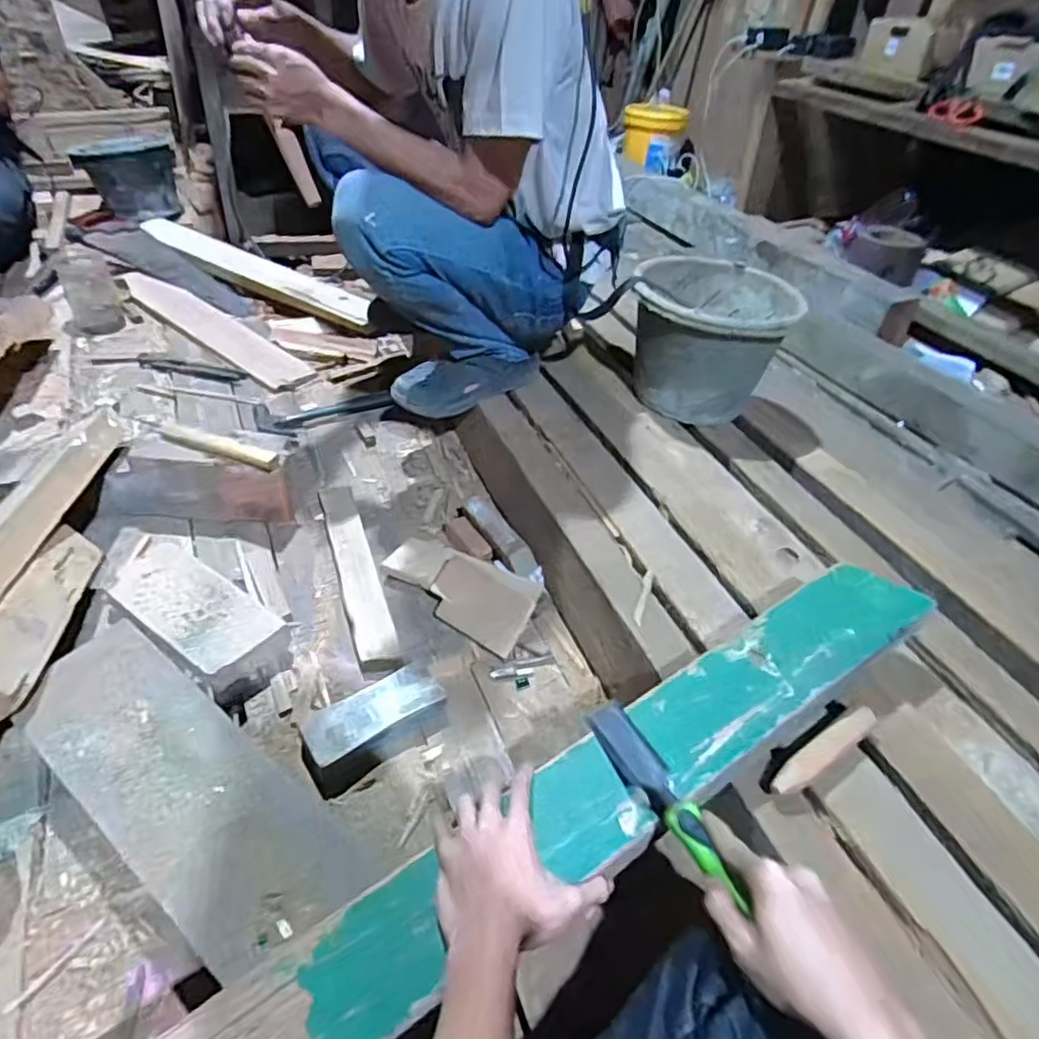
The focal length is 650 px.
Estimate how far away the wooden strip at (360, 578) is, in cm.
97.4
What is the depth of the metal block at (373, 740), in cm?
78.0
